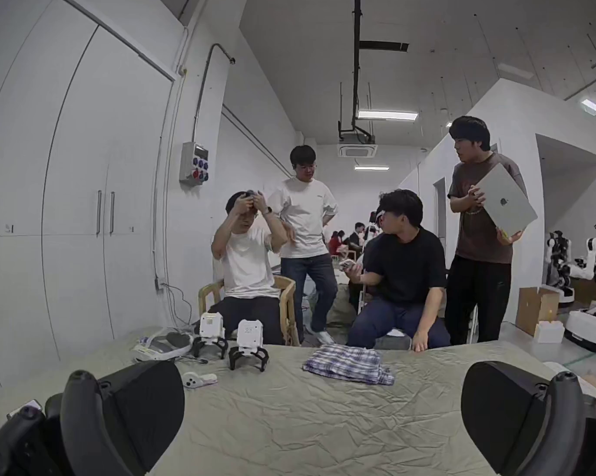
[request] The surface at <464, 253> is how far from the camera?
A) 0.21 m
B) 0.37 m
C) 0.68 m
D) 1.24 m
[reply] D
[request] Give the depth of the surface at <476, 68> relative to the camera.
A) 7.80 m
B) 4.16 m
[reply] B
[request] In terms of depth, which comes first from the camera: the surface at <313, 379> or the surface at <516, 153>?
A) the surface at <516, 153>
B) the surface at <313, 379>
[reply] B
[request] From this vantage point, how far off is the surface at <370, 146>?
A) 14.89 m
B) 23.69 m
C) 5.88 m
D) 9.36 m
[reply] C
